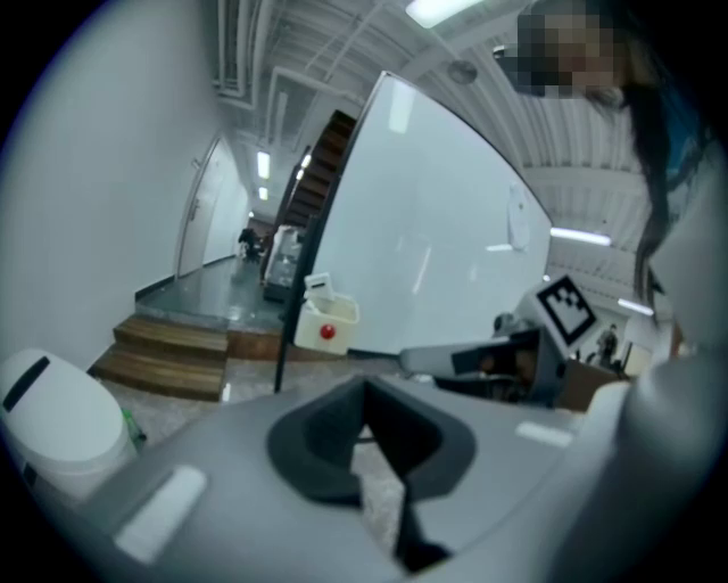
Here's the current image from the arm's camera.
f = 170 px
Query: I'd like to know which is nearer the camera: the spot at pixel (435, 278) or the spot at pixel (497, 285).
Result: The spot at pixel (435, 278), by the look of it.
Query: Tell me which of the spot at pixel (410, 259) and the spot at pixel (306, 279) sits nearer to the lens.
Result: The spot at pixel (306, 279) is closer to the camera.
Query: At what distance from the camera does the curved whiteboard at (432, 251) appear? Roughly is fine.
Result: I'd estimate 19 inches.
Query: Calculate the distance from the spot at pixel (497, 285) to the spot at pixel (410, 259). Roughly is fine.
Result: The distance is about 18 inches.
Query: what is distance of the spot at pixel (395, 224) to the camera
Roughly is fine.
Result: Maybe 17 inches.
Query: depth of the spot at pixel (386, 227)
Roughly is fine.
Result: Depth: 17 inches.
